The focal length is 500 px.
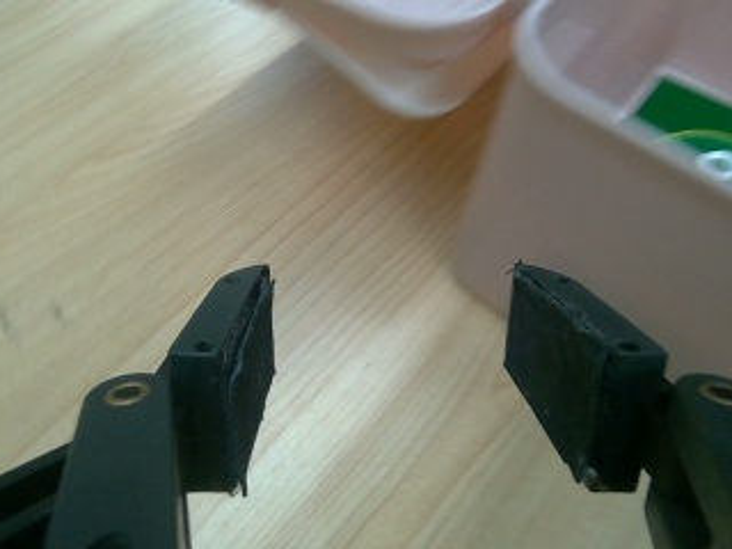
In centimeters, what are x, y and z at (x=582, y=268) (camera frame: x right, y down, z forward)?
(7.5, -0.2, 17.6)

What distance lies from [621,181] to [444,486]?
132 millimetres

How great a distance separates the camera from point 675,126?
282 millimetres

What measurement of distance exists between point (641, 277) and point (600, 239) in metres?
0.018

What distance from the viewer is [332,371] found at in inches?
8.63

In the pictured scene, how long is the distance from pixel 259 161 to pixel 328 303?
9.2cm

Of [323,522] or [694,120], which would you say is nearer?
[323,522]

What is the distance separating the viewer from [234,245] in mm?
244

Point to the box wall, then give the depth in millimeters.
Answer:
(598, 241), 163 millimeters

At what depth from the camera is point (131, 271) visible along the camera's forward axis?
0.771 ft

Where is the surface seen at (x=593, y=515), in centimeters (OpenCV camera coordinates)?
(8.9, 9.5, 19.9)

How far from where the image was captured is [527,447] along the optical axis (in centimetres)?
21.0

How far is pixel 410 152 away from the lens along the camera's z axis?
0.904ft

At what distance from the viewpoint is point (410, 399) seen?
0.708 ft

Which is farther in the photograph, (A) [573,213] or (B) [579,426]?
(A) [573,213]

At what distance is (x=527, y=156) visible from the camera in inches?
6.24

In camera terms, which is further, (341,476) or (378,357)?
(378,357)

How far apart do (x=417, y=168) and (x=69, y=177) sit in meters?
0.187
